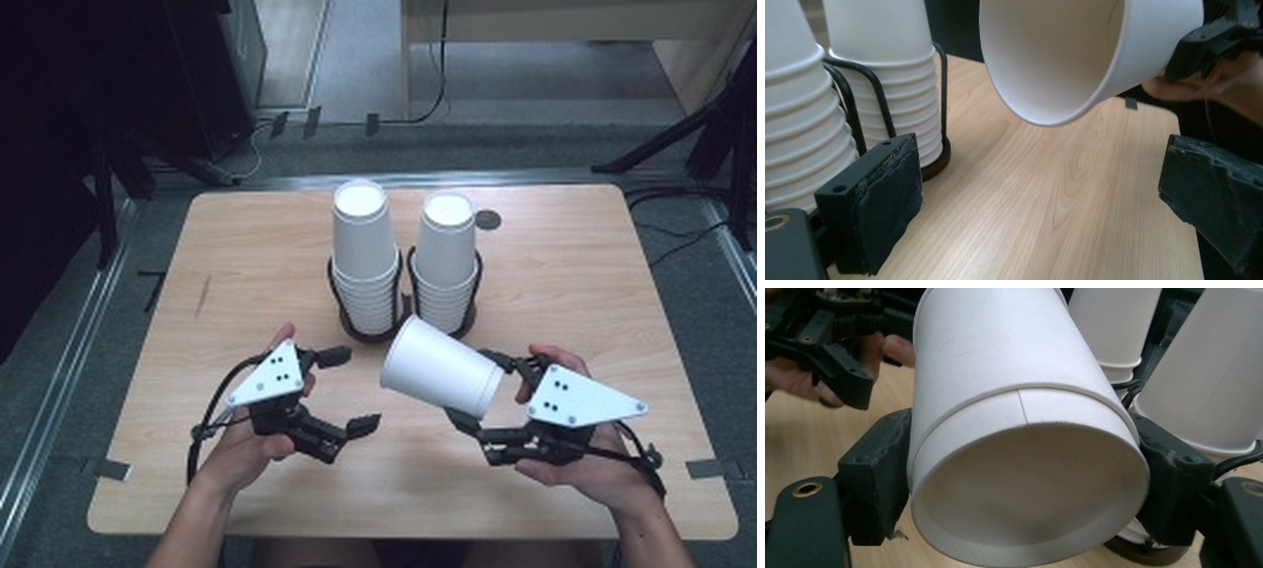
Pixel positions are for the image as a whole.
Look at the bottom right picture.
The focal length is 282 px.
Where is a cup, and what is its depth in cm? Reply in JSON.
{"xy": [1018, 418], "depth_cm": 5.9}
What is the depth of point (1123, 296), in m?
0.232
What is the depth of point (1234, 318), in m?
0.169
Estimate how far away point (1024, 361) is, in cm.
7.2
